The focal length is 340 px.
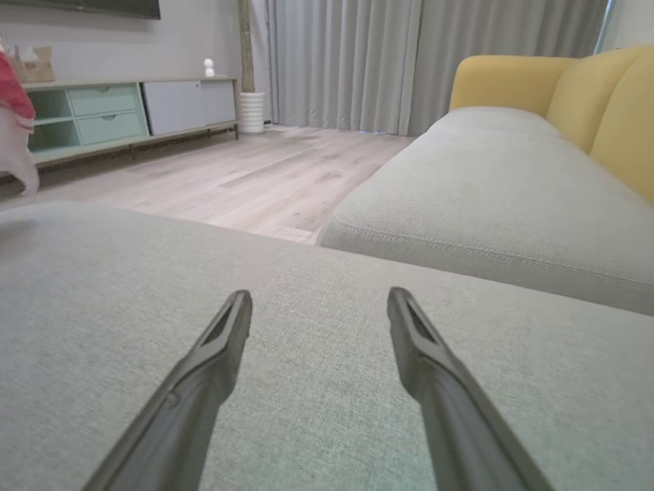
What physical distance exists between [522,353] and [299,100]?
3913 millimetres

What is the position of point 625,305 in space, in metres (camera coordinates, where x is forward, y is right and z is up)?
(0.405, 0.361, -0.072)

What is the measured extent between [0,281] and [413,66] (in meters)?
3.515

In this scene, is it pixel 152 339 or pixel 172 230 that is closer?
pixel 152 339

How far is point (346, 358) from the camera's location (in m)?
0.198

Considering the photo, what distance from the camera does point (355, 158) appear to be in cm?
244.1

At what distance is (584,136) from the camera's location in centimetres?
129.3

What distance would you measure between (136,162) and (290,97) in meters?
2.041

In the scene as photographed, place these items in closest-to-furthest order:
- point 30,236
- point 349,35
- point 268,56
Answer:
point 30,236
point 349,35
point 268,56

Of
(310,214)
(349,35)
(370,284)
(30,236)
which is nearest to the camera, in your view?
(370,284)

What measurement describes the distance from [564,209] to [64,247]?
0.666 m

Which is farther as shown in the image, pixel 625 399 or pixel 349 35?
pixel 349 35

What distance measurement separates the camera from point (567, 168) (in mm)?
785

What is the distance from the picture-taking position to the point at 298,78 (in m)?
3.663

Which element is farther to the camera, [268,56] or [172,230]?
[268,56]

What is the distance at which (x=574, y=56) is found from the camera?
9.069 ft

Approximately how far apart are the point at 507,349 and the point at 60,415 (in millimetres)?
259

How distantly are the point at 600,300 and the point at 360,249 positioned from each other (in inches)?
12.17

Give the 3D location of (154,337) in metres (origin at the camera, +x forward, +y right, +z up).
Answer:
(0.208, -0.111, -0.059)

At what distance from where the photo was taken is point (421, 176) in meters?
0.661

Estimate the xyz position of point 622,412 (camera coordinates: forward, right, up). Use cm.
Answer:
(17.3, 15.9, -8.9)

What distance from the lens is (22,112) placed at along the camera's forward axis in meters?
0.340

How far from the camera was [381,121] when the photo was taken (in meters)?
3.469
